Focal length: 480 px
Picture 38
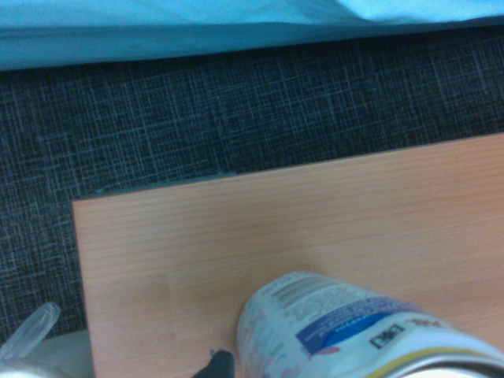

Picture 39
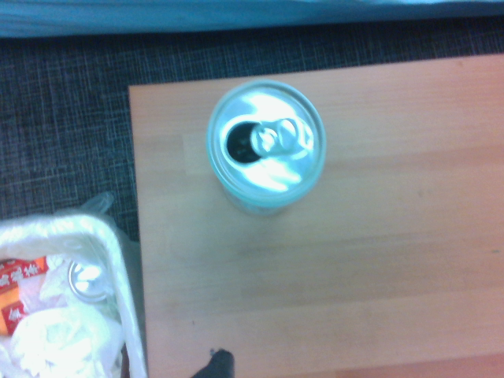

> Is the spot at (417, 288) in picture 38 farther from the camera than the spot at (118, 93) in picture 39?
No.
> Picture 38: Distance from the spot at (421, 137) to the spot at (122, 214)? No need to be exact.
Approximately 24 inches.
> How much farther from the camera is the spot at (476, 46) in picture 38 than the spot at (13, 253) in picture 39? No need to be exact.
11 inches.
